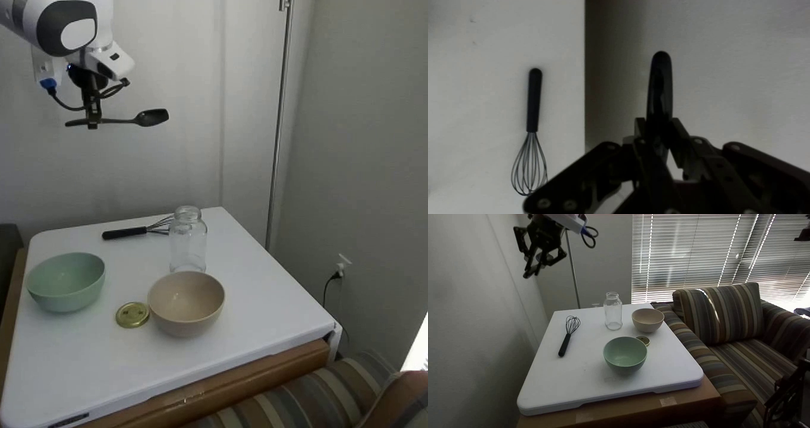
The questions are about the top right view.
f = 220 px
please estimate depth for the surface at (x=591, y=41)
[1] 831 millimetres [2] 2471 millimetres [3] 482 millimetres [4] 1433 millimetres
1

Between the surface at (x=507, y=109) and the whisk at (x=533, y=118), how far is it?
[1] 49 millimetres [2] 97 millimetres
1

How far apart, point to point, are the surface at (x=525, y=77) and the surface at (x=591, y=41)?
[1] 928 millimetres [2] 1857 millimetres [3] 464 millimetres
3

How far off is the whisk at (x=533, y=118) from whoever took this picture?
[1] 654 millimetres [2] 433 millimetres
2

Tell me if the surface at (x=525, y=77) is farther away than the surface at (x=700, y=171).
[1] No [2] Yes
2

